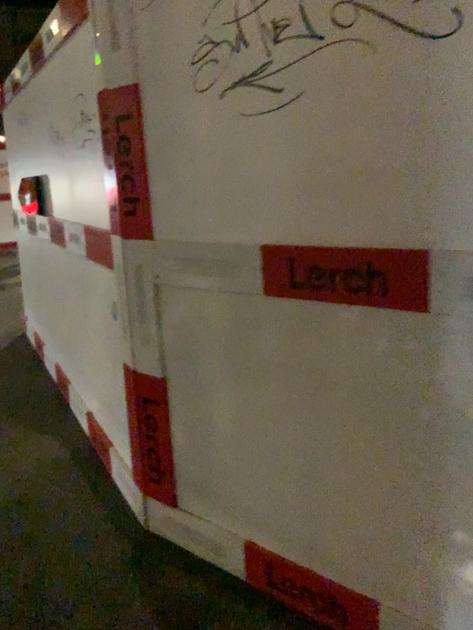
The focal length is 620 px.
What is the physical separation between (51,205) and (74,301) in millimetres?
592

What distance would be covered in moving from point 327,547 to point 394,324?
0.74 meters

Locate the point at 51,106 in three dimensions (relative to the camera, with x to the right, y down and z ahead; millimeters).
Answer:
(-963, -1086, 3183)

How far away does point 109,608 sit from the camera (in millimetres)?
1998

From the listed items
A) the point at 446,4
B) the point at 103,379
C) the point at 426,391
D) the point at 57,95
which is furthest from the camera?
the point at 57,95

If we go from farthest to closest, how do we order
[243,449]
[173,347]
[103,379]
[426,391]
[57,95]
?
[57,95], [103,379], [173,347], [243,449], [426,391]

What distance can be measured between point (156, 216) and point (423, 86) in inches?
39.8

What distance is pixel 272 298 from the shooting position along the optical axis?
1789 mm

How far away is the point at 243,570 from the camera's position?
83.0 inches

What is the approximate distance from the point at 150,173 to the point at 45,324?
233cm

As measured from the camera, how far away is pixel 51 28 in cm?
283

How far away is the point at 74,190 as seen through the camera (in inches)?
118

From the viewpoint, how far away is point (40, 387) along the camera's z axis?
4.10m

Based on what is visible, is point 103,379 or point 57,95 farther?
point 57,95

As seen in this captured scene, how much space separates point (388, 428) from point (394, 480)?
0.47 ft

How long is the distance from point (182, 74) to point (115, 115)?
349 millimetres

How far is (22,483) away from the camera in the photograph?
2.83 meters

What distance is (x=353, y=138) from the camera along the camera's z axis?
59.7 inches

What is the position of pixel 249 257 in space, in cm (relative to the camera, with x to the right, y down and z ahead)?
(4, -17, 182)

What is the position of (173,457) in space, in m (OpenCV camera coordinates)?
(-0.23, 0.52, 2.29)

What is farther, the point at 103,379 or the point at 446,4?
the point at 103,379

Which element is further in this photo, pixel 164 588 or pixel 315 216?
pixel 164 588

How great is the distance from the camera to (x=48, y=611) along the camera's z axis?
6.57 feet
